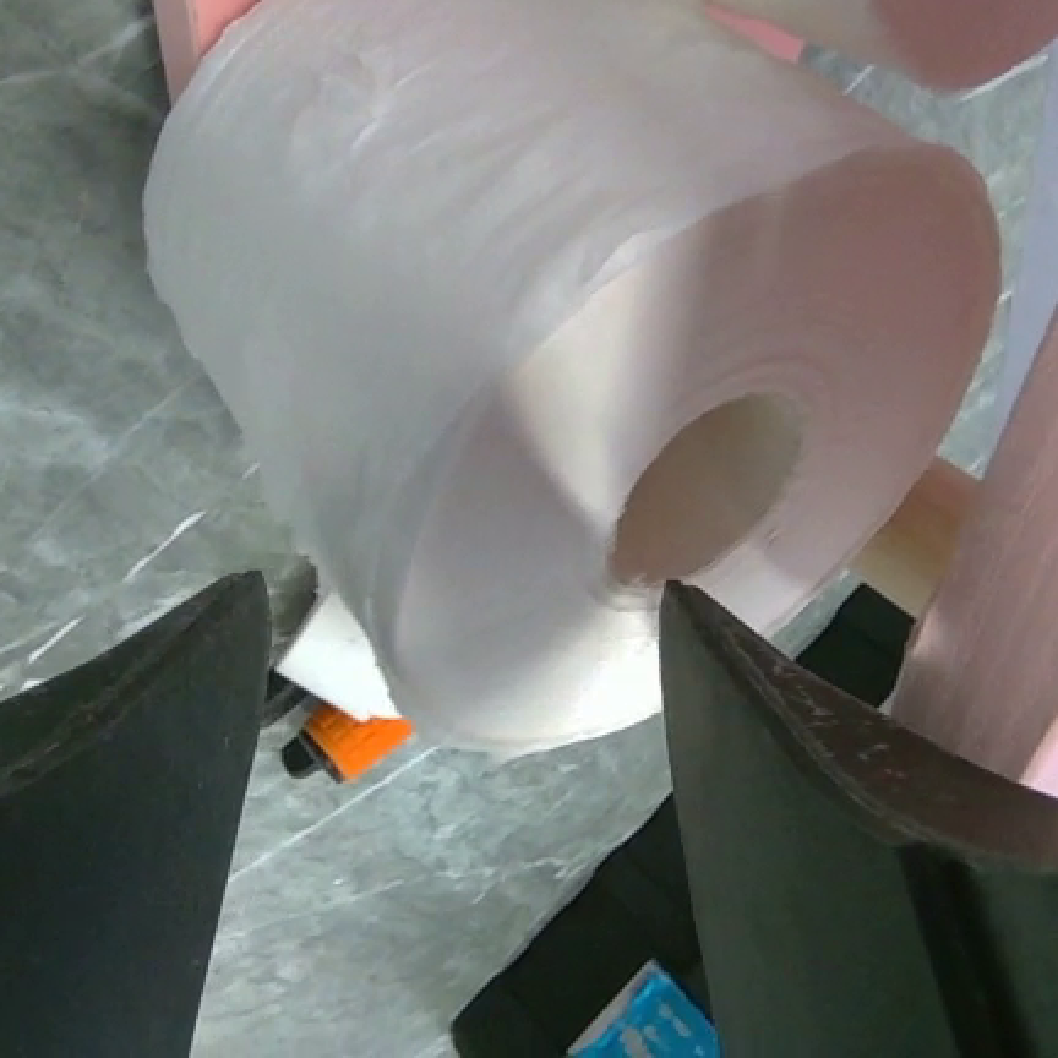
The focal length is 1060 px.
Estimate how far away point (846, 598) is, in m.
0.668
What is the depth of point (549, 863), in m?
0.581
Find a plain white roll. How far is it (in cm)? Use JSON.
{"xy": [571, 275], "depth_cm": 12.3}
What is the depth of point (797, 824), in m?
0.079
